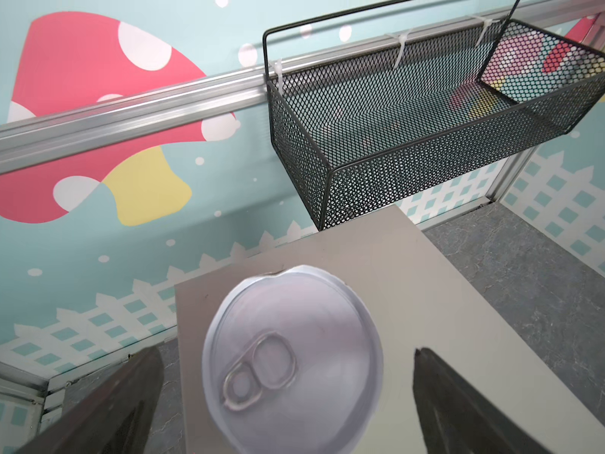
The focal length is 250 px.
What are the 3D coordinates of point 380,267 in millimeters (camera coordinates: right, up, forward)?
(61, -30, 206)

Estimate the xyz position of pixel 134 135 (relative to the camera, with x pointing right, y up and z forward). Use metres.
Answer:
(-0.181, 0.092, 0.256)

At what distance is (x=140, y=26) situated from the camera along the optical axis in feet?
0.76

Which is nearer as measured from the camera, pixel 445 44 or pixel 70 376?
pixel 445 44

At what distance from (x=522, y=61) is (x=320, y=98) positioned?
0.29m

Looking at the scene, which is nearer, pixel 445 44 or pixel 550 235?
pixel 445 44

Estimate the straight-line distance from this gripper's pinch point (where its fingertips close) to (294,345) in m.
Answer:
0.02

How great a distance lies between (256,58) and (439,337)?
0.32 metres

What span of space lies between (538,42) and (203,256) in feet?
1.88

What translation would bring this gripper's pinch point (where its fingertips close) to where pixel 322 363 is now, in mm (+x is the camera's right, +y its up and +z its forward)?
(15, -5, 12)

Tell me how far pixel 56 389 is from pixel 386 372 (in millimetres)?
651

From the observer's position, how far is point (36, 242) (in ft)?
1.02

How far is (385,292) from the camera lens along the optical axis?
0.634 feet

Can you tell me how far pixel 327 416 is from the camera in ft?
0.32

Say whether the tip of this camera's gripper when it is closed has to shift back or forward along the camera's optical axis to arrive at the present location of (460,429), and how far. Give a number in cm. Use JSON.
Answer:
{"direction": "back", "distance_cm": 2.1}

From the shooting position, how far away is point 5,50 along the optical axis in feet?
0.66

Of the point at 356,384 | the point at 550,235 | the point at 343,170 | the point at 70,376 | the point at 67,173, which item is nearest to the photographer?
the point at 356,384

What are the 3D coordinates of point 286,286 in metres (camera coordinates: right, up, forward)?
(-0.008, -0.027, 0.127)

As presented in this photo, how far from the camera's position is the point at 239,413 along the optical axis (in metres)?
0.10

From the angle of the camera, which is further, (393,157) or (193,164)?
(193,164)

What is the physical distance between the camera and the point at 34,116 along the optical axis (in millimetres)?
234

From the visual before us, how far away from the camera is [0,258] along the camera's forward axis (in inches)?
11.96

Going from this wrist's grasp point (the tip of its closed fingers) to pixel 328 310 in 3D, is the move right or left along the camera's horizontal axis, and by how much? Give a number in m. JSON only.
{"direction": "right", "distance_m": 0.019}

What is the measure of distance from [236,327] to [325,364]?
0.135ft

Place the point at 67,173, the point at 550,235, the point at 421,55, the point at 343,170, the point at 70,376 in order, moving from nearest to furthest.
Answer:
the point at 343,170, the point at 67,173, the point at 421,55, the point at 70,376, the point at 550,235

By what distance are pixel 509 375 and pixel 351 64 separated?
31.4 centimetres

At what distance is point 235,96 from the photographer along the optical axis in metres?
0.28
